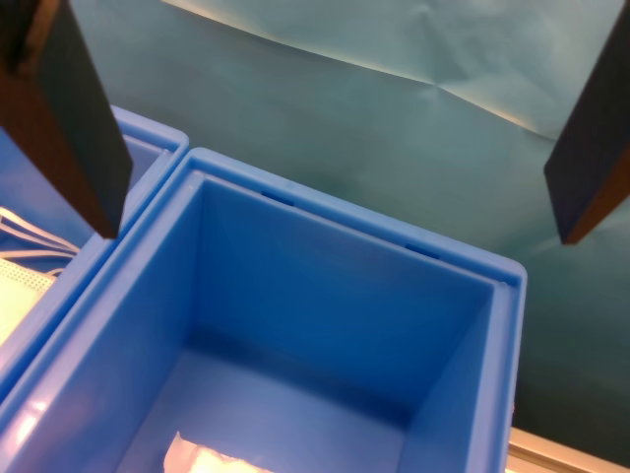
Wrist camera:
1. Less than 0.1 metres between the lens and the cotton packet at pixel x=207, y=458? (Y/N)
N.
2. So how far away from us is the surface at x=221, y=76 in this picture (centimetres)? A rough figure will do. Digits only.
41
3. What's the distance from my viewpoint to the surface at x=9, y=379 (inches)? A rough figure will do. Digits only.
7
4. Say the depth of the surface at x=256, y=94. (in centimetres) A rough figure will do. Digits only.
42
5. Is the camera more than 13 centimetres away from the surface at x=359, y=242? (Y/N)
Y.
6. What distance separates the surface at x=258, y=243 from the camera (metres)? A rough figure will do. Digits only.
0.28
